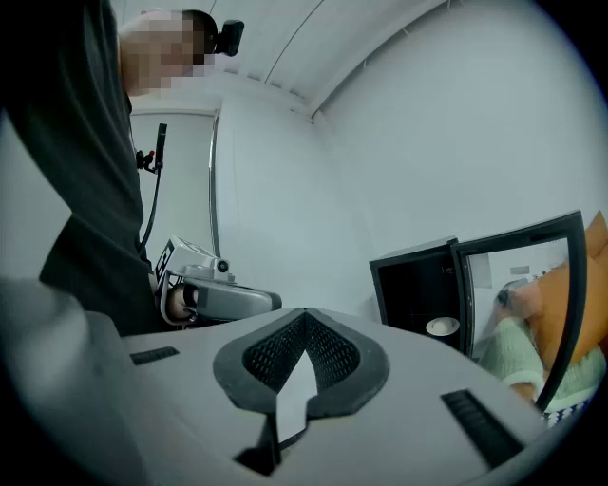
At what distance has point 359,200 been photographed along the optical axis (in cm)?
117.7

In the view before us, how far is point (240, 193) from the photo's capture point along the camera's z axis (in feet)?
2.518

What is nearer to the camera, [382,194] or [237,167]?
[237,167]

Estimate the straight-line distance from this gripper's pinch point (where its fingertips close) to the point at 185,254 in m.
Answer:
0.139

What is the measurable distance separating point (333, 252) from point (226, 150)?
101.5 cm

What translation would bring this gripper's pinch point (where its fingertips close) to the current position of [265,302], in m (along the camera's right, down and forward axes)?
(-0.023, -0.006, -0.004)

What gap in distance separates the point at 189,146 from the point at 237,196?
2.584 feet

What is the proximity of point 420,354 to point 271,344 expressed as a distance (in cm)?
7.6

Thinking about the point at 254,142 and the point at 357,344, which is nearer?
the point at 357,344

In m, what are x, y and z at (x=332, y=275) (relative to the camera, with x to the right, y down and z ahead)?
(0.187, 0.235, 0.932)

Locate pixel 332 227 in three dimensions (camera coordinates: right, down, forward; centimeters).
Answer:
(21.1, -10.0, 106.8)

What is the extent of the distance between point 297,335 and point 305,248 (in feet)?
2.605

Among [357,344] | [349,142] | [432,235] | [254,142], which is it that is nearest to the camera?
[357,344]

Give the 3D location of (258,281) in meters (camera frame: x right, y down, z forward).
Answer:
(-0.229, 0.204, 0.680)

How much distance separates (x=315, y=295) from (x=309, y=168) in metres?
0.997

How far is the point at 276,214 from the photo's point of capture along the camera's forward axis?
855mm

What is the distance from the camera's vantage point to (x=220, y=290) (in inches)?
4.16

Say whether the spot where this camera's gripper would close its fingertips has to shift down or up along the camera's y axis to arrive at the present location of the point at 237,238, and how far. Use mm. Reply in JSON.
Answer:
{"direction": "up", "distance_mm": 62}

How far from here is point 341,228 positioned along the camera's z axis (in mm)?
1115

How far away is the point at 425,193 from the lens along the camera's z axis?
2.577 feet

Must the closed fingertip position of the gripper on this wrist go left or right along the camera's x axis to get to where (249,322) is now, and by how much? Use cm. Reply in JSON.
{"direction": "left", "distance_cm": 2.8}

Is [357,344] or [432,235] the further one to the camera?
[432,235]

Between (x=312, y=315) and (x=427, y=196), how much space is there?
1129 mm

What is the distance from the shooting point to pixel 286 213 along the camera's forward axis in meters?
0.893

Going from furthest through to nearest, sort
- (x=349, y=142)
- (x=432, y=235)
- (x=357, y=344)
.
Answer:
(x=349, y=142)
(x=432, y=235)
(x=357, y=344)

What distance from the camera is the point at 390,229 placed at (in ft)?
3.249

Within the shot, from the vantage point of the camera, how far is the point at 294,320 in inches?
3.54
